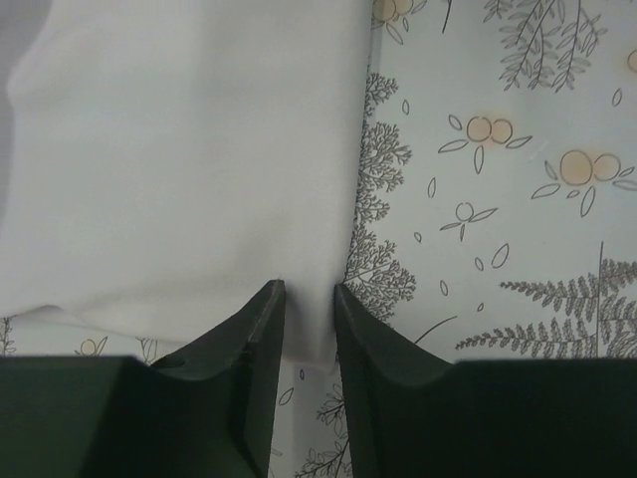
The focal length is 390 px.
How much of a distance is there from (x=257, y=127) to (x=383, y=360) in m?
0.116

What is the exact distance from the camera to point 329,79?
15.5 cm

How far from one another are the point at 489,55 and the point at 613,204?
2.77 inches

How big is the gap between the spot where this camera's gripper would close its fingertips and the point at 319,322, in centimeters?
1.4

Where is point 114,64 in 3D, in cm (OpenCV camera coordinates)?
(-8.8, -8.0, 17.3)

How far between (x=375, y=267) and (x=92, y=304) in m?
0.124

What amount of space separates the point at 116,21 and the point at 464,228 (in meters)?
0.175

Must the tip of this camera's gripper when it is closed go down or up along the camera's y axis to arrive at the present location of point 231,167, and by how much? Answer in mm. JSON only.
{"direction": "up", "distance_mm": 49}

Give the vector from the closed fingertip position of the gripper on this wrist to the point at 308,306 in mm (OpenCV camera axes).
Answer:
(0, 7, 4)

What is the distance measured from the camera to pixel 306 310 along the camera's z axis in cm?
15.4

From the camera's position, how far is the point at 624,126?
0.449 ft

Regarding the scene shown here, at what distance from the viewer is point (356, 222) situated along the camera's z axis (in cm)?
15.2

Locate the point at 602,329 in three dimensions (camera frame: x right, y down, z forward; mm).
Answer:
(103, 31, 136)

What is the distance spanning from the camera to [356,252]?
0.499 feet

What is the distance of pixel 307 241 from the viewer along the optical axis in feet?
0.510

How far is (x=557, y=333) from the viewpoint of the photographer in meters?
0.139

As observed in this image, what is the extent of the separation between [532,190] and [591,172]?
21mm

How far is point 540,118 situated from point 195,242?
142mm

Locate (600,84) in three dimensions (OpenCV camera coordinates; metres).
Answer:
(0.104, -0.057, 0.138)

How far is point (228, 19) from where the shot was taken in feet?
0.538

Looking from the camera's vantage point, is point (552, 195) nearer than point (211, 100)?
Yes

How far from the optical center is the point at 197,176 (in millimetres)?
164

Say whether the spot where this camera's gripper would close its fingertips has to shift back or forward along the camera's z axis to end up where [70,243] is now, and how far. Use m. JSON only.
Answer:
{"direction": "forward", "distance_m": 0.024}

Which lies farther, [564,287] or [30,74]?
[30,74]
